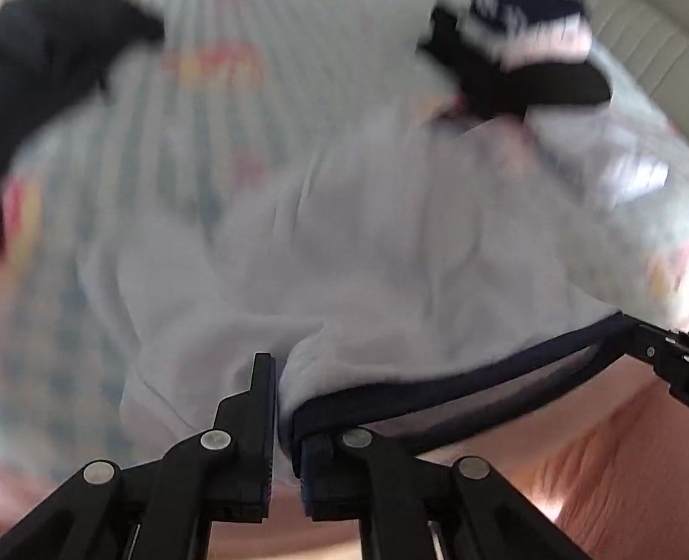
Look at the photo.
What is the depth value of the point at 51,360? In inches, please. 5.9 inches
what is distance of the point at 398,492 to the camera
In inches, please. 2.6 inches
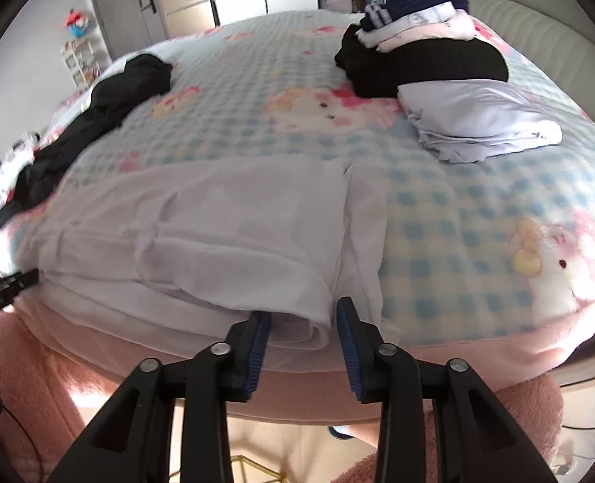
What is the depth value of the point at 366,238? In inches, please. 5.7 inches
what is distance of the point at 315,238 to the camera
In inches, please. 5.5 inches
